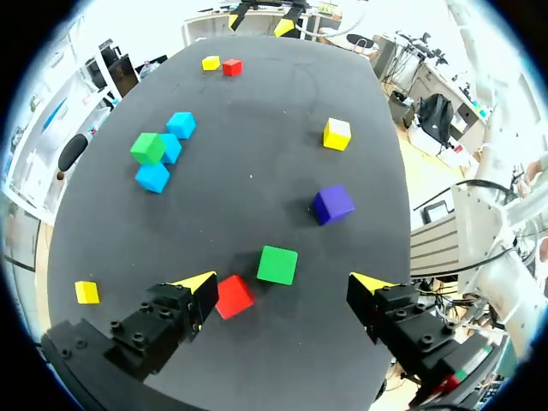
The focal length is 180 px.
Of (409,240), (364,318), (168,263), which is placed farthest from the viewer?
(409,240)

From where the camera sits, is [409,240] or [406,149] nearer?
[409,240]

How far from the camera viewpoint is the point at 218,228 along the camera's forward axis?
0.185m

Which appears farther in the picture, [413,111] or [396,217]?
[413,111]

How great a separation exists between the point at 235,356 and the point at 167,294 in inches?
5.34

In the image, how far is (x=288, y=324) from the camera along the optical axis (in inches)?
6.08

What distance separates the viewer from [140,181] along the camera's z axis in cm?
16.9

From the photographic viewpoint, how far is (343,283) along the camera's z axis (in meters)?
0.173

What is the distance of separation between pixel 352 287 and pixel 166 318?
9.8 cm

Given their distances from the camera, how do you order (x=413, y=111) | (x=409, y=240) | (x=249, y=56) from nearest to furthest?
(x=409, y=240), (x=249, y=56), (x=413, y=111)

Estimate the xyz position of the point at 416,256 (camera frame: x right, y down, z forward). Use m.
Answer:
(0.435, 0.152, 0.451)

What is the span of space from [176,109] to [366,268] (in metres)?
0.391

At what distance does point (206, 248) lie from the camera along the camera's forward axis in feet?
0.577

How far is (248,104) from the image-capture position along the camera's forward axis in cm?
26.2

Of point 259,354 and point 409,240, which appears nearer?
point 259,354

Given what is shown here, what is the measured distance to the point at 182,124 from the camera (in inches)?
7.97

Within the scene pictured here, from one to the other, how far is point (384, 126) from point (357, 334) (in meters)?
0.340

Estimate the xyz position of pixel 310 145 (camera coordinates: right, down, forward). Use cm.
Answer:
(3.9, -8.7, 23.6)

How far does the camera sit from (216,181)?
0.206m

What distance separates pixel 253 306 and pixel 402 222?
0.213 m

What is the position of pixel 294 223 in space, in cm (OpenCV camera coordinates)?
(1.3, 1.6, 19.4)

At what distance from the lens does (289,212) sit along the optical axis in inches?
7.79

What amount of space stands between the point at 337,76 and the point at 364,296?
451 mm
